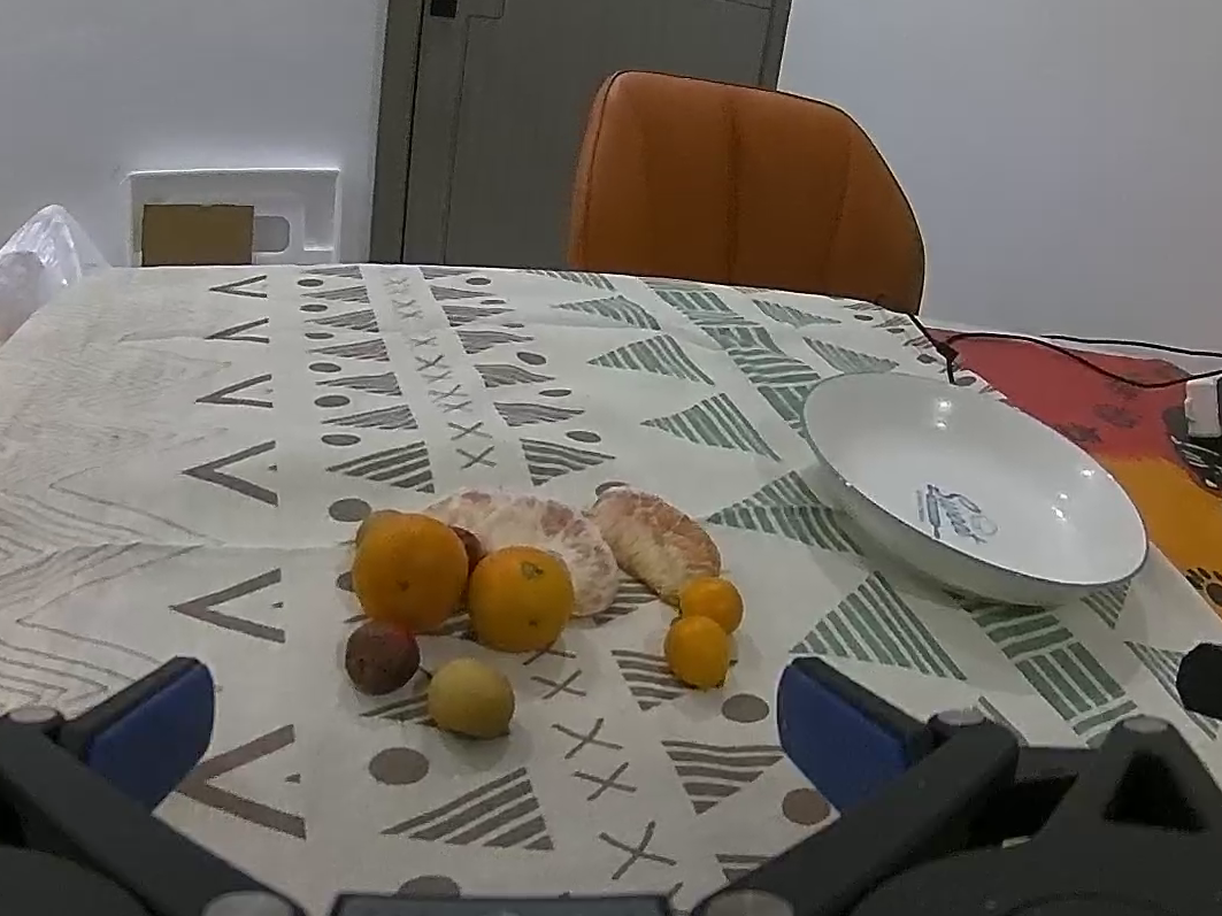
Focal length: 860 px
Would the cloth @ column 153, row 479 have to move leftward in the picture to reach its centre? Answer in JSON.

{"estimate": "no"}

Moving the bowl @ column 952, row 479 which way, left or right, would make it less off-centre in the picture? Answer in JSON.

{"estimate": "left"}

